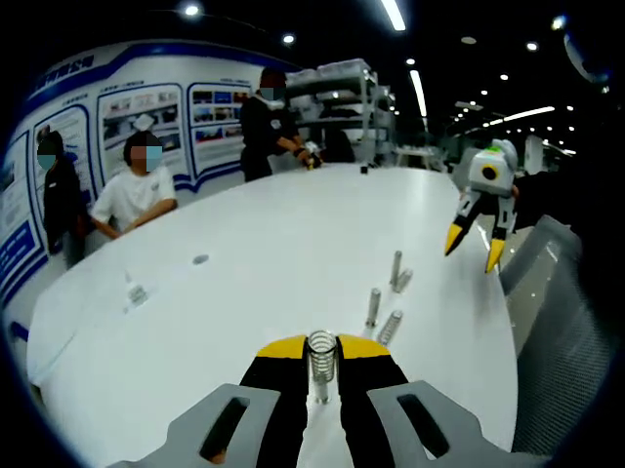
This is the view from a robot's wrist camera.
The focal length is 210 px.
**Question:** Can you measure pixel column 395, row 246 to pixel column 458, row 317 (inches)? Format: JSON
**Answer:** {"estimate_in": 8.6}

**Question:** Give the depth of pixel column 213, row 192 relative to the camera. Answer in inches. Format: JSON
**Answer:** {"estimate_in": 84.0}

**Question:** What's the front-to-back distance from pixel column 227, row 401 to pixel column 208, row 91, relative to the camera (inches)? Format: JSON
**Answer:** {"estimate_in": 62.3}

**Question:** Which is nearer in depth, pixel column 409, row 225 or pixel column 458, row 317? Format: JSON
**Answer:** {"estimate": "pixel column 458, row 317"}

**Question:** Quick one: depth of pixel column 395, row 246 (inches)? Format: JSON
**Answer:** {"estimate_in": 16.7}

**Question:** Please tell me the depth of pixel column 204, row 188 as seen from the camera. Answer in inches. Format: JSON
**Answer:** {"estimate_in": 79.7}

